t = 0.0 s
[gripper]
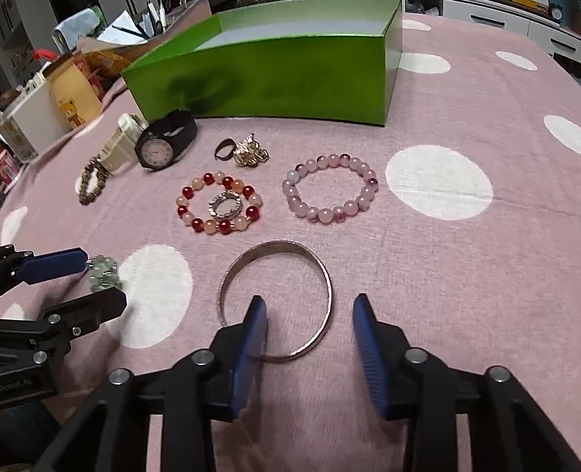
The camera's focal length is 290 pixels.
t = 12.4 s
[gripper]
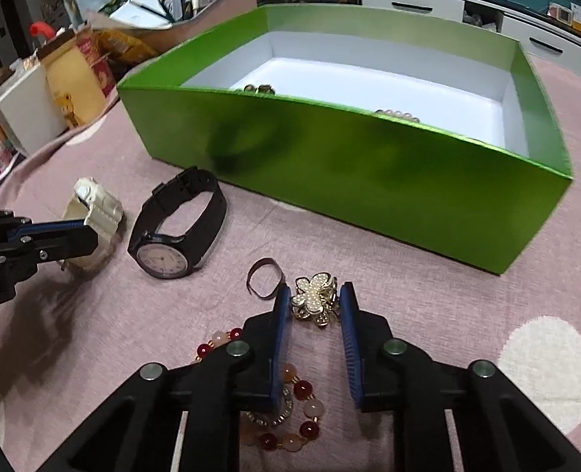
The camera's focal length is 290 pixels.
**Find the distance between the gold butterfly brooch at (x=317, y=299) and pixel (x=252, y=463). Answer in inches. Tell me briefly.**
Estimated: 3.2 inches.

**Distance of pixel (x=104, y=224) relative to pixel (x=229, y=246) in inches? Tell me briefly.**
Straight line: 3.4 inches.

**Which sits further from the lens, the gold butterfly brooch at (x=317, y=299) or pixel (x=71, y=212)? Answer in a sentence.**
Pixel (x=71, y=212) is deeper.

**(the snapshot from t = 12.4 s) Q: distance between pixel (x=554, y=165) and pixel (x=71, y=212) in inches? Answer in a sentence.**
They're about 11.3 inches apart.

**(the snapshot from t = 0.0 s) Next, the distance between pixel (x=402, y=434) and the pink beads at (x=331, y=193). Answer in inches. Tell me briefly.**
Somewhere around 5.4 inches.

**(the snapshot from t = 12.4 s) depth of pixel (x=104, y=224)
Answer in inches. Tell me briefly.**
Roughly 6.5 inches.

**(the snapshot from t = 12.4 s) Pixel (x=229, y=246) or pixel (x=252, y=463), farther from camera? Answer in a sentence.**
Pixel (x=229, y=246) sits farther back.

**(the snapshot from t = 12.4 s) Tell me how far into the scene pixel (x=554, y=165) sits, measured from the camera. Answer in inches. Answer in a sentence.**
Pixel (x=554, y=165) sits about 3.2 inches away.

